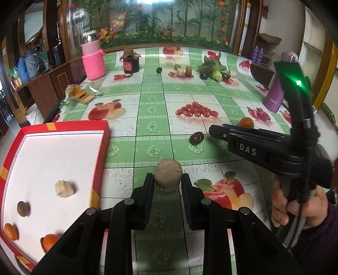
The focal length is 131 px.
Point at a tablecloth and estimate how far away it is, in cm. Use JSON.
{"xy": [152, 101], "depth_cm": 28.0}
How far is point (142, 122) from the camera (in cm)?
23.5
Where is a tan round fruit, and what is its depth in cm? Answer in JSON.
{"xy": [168, 177], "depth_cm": 10.9}
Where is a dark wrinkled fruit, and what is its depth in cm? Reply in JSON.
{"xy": [196, 138], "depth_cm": 20.1}
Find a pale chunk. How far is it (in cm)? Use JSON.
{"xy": [64, 188], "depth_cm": 11.5}
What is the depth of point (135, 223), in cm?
6.5
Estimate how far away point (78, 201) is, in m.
0.129
